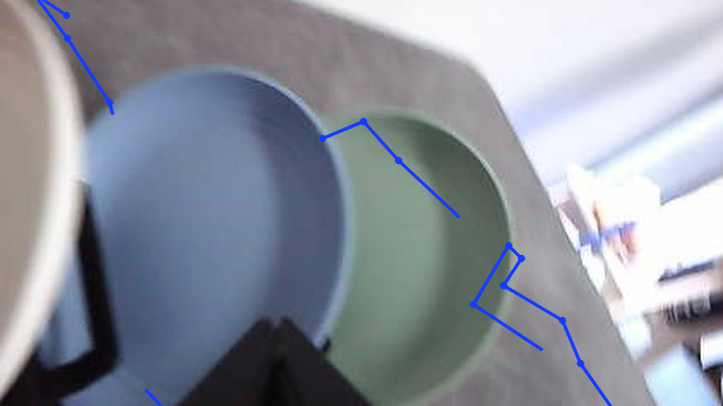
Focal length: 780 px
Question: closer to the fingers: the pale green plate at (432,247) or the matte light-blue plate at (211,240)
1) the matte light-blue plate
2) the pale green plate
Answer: 1

